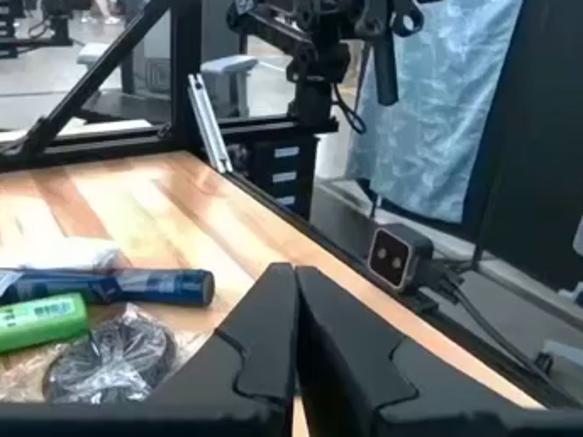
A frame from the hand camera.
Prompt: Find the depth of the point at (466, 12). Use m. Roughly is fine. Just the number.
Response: 2.5

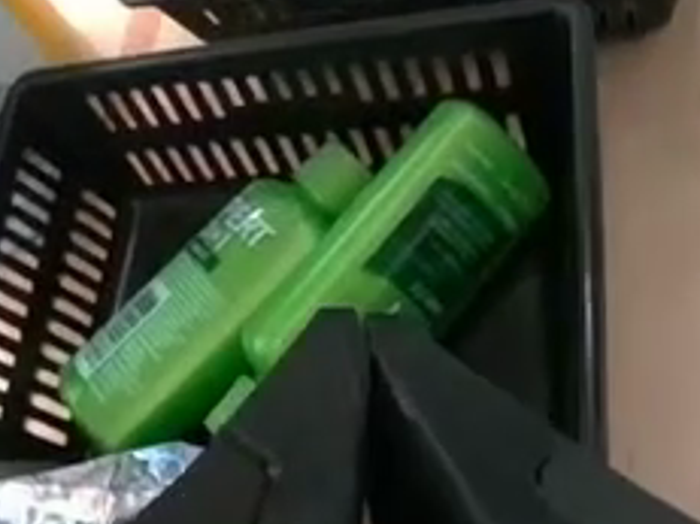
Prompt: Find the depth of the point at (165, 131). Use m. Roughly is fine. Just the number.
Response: 0.3

